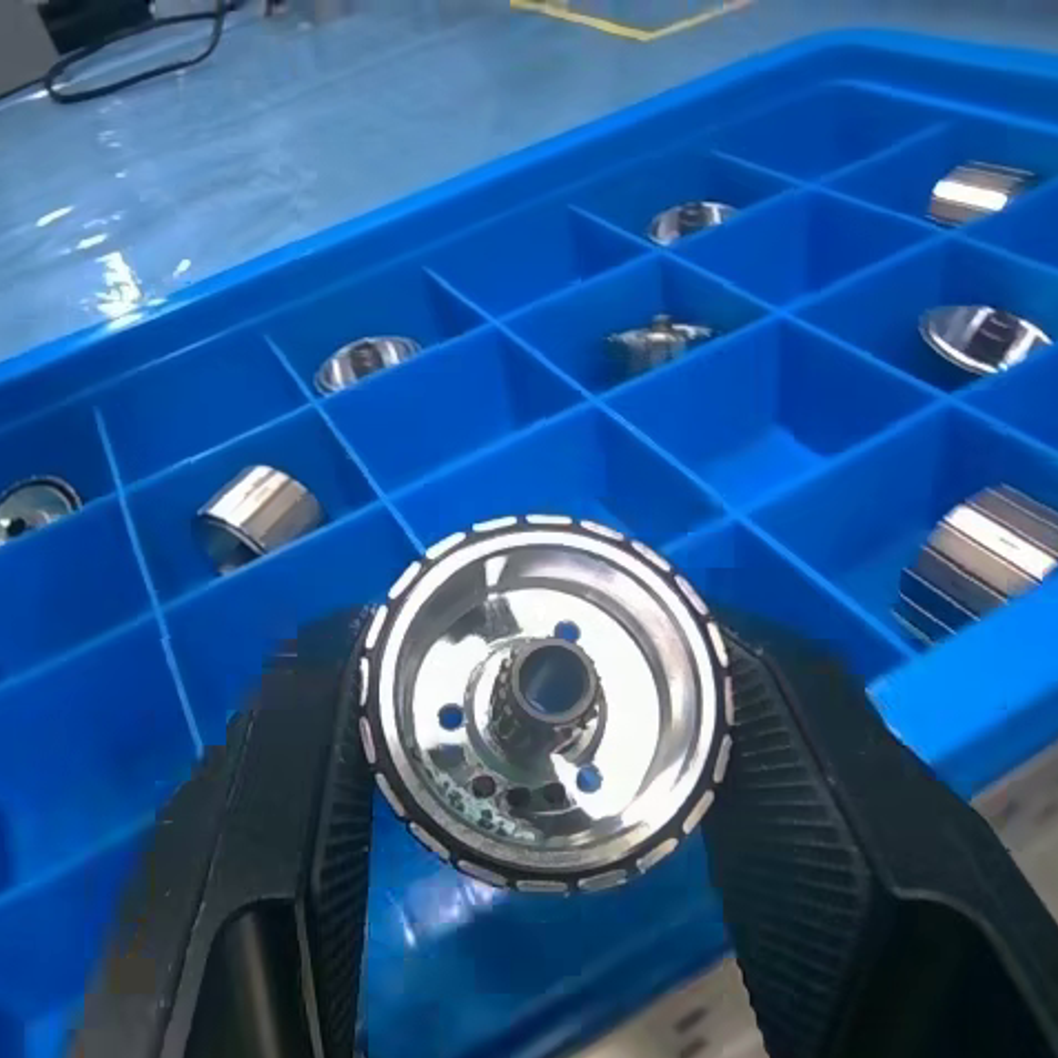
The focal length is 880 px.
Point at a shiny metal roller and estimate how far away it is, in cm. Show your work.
Position in the image: (265, 509)
Edges: (203, 541), (302, 486)
Size in pixels = sqrt((302 - 203)^2 + (541 - 486)^2) = 113 px
Actual size ≈ 2.7 cm
Depth = focal length * actual size / size in pixels = 880 * 2.7 / 113 = 21.0 cm
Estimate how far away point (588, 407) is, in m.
0.21
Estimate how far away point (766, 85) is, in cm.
28.7
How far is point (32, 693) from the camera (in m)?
0.18
